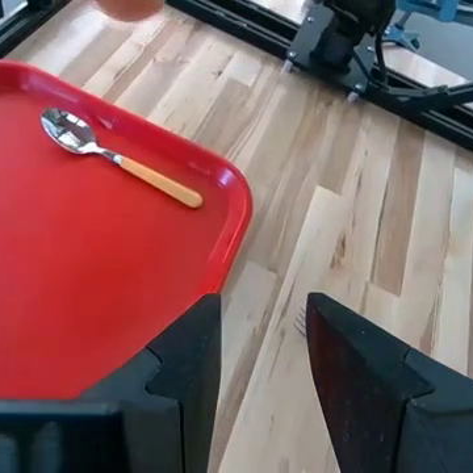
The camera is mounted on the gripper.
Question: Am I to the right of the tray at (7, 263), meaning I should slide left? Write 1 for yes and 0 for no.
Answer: 1

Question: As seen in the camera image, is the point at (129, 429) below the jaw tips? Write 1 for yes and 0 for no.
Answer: 1

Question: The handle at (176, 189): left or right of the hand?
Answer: left

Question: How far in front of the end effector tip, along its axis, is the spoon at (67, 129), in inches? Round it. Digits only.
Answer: 15

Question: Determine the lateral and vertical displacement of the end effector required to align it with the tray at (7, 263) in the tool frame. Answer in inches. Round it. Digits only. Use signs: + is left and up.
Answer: 8, -4

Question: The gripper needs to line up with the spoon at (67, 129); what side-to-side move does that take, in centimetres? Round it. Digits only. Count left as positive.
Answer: 19

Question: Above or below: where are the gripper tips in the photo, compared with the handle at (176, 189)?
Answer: below

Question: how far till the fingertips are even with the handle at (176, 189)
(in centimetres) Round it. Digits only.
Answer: 36

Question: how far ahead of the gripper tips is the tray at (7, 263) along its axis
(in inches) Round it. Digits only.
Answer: 10

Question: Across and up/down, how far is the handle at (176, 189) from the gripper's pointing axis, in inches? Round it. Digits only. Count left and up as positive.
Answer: 3, -2

